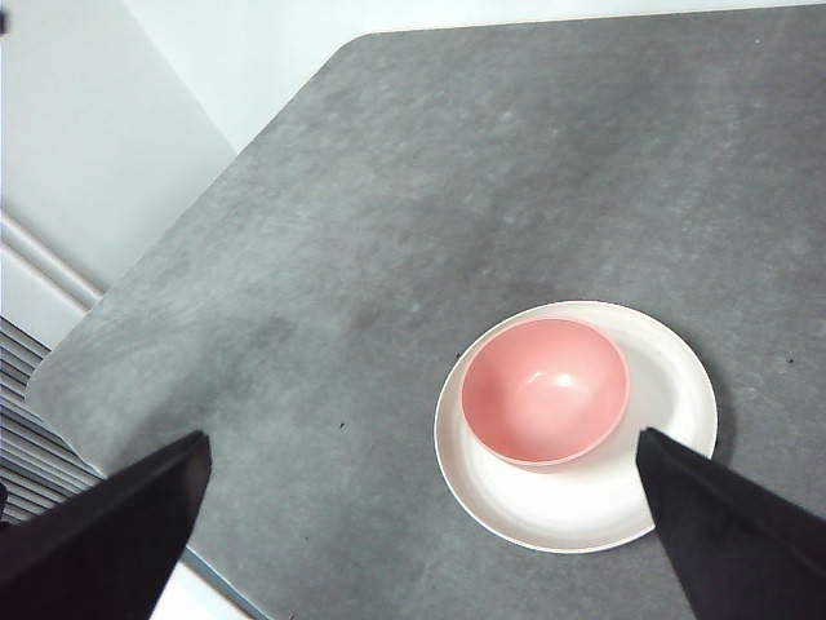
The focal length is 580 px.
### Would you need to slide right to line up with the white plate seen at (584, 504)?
Yes

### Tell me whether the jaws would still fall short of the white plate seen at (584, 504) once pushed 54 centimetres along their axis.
No

